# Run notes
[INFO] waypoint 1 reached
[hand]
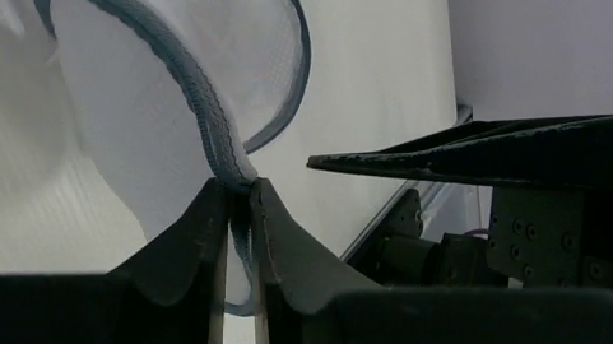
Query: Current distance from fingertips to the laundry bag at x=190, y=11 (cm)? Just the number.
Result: 21.1
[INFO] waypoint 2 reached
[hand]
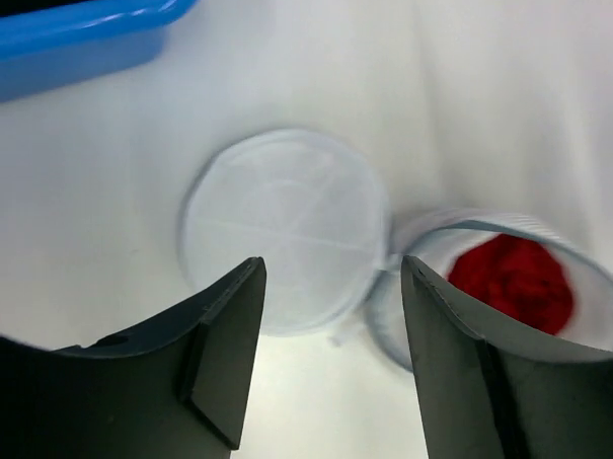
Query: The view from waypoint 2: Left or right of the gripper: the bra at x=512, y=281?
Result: right
